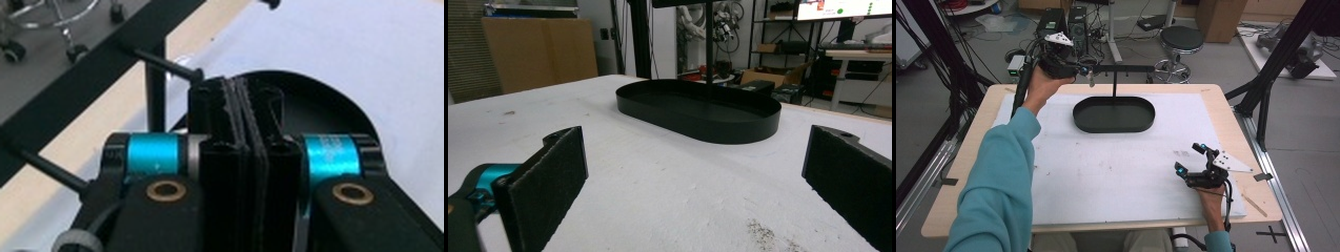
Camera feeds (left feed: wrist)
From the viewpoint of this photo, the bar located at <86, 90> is 193mm away.
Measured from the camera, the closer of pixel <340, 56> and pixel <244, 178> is pixel <244, 178>.
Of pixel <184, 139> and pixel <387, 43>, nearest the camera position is pixel <184, 139>.
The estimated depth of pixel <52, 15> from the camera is 1424mm.
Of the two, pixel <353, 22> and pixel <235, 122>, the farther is pixel <353, 22>.
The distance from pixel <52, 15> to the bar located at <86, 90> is 1366mm.
